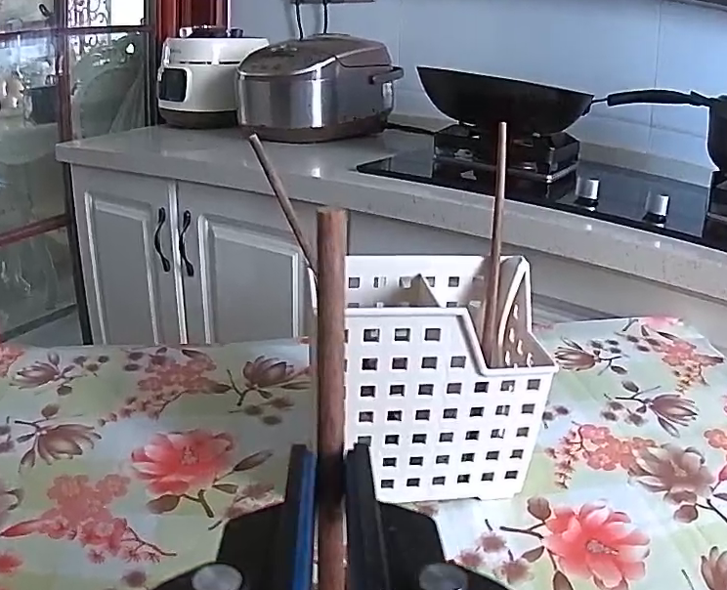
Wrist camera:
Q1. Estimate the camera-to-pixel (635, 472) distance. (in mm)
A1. 422 mm.

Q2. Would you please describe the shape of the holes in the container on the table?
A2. The holes are roughly square.

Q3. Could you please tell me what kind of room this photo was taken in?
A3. A kitchen.

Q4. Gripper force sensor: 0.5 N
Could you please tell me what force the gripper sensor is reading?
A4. The gripper force sensor is reading 0.5 N.

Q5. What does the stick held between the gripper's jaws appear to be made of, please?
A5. Wood, it seems.

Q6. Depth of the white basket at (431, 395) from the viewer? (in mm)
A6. 347 mm.

